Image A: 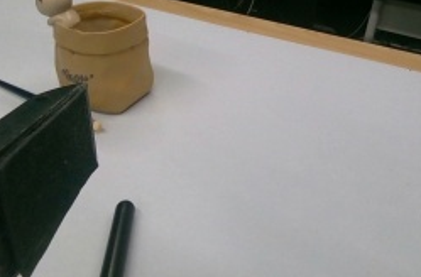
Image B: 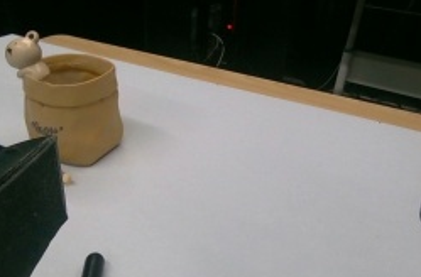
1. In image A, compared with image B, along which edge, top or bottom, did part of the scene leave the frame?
top
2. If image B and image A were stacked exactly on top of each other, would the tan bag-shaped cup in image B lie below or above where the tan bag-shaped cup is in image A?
below
